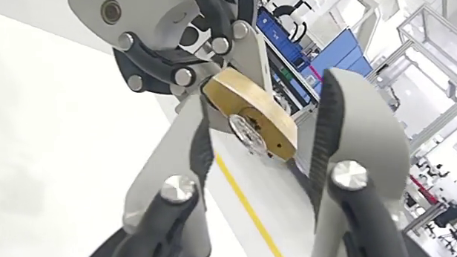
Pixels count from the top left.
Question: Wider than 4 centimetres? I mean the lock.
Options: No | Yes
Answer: No

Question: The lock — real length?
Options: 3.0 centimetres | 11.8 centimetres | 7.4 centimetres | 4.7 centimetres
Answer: 4.7 centimetres

